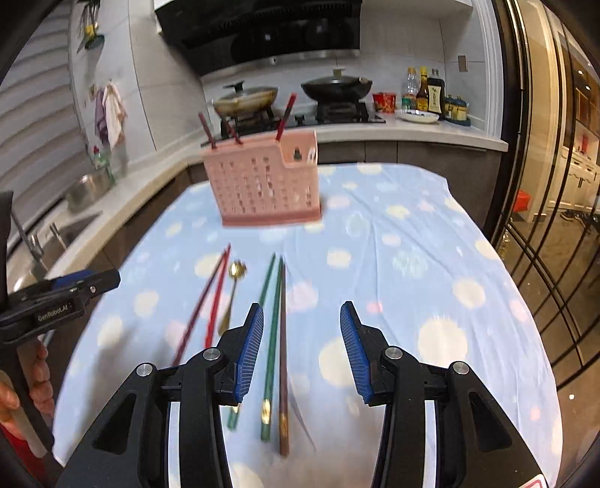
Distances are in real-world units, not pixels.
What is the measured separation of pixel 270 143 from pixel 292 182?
0.235 ft

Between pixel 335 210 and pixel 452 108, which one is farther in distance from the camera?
pixel 452 108

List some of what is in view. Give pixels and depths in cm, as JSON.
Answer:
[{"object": "pink perforated plastic utensil basket", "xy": [268, 187], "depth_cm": 35.5}, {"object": "small gold spoon", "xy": [233, 289], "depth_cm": 29.6}, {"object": "green chopstick", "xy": [272, 338], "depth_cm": 23.6}, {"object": "brown chopstick", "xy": [283, 356], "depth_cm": 21.7}]

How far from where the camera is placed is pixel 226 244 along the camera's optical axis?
1.225 feet

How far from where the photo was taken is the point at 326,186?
0.487 metres

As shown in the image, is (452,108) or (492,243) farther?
(492,243)

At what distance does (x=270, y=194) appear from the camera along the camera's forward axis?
36.3 centimetres

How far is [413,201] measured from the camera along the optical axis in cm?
41.1

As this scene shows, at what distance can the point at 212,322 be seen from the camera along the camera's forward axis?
10.12 inches

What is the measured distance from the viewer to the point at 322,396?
18.2 cm

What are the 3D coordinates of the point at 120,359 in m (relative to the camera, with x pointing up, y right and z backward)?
(-0.142, -0.243, -0.216)

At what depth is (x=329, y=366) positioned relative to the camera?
0.671 feet

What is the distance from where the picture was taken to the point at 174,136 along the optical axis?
0.865 meters

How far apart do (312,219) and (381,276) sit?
16.4cm

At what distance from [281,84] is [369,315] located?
1289 millimetres

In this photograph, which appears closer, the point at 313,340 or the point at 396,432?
the point at 396,432

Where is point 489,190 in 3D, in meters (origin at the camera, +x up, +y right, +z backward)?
(0.277, 0.836, -0.752)

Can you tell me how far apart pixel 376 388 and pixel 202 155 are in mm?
376
